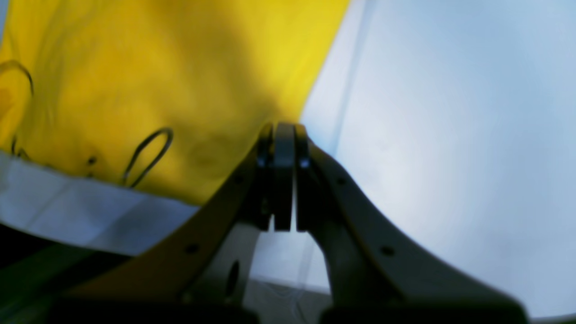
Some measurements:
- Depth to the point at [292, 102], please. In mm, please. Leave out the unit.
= 172
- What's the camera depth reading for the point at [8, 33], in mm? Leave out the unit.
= 167
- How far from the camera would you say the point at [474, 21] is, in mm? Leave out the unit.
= 157
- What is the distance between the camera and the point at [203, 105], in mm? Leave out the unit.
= 174
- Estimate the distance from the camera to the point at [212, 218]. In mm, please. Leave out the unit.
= 67
